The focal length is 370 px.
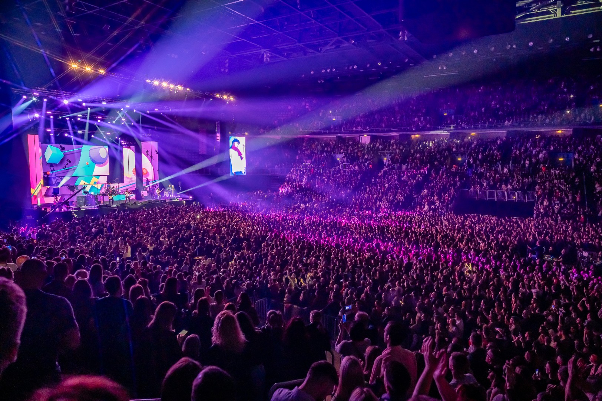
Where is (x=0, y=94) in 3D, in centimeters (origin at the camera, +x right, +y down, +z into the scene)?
(-1096, -386, 1348)

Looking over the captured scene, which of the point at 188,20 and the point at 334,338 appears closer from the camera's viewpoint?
the point at 334,338

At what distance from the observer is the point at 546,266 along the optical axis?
8.74m

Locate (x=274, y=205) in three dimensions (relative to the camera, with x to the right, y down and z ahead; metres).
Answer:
(-1.73, 0.32, 23.70)

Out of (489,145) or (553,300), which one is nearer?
(553,300)

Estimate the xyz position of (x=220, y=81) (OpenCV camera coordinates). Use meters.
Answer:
(-4.89, -7.23, 22.39)

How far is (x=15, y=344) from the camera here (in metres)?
1.63

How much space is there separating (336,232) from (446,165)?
1540cm

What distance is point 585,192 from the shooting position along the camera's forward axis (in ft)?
61.0

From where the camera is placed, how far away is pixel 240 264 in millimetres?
8242

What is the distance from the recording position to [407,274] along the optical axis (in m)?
8.19

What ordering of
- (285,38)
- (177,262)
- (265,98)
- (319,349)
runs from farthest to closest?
(265,98) > (285,38) > (177,262) > (319,349)

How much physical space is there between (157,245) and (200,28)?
8.44m

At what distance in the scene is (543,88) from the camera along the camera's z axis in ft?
80.0

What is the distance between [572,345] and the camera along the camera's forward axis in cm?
515

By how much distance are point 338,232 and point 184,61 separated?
36.1 ft

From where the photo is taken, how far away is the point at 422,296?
6816mm

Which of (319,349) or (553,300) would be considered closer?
(319,349)

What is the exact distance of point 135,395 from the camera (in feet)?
10.1

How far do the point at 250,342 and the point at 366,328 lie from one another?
4.44 feet

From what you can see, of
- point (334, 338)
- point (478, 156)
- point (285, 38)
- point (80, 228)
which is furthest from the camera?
point (478, 156)

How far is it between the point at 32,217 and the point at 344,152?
856 inches

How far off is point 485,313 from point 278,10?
11.3 m
